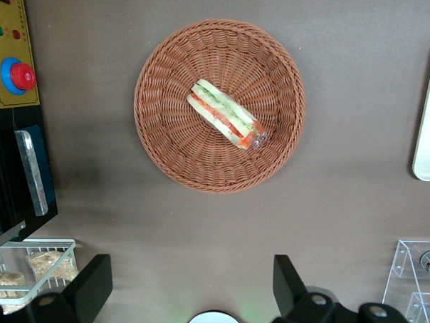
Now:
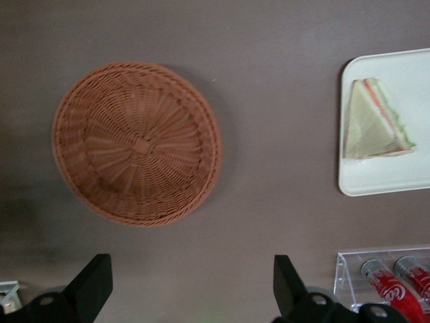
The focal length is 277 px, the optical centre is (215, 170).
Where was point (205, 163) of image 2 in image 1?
[282, 133]
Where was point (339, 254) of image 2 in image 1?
[400, 241]
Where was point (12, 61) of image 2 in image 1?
[101, 15]
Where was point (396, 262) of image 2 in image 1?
out of view
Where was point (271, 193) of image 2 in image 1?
[340, 171]
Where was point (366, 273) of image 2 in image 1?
[428, 263]
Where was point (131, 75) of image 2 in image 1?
[221, 35]
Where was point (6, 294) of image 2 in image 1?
[64, 250]
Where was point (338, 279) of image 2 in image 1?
[396, 267]
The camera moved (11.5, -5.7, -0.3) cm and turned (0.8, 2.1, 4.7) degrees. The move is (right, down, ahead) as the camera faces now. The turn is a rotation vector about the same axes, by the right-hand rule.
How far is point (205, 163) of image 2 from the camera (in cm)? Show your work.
Match in image 1: (282, 133)
Lens distortion: small
With the camera's turn undone = (282, 133) rotated by (-0.8, -2.1, -4.7) degrees = (268, 132)
Shift in x = 268 - 205 = 63 px
Pixels from centre = 268 - 215 = 53 px
Depth = (focal length * move right - pixels from centre * move ahead) / shift = (277 * 11.5 - 53 * (-0.3)) / 63 = (3185.5 - (-15.9)) / 63 = 3201.4 / 63 = 50.8 cm
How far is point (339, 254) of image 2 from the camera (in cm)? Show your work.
Match in image 1: (400, 241)
Lens distortion: small
With the camera's turn undone = (400, 241) rotated by (-0.8, -2.1, -4.7) degrees = (391, 229)
Shift in x = 391 - 339 = 52 px
Pixels from centre = 391 - 215 = 176 px
Depth = (focal length * move right - pixels from centre * move ahead) / shift = (277 * 11.5 - 176 * (-0.3)) / 52 = (3185.5 - (-52.8)) / 52 = 3238.3 / 52 = 62.3 cm
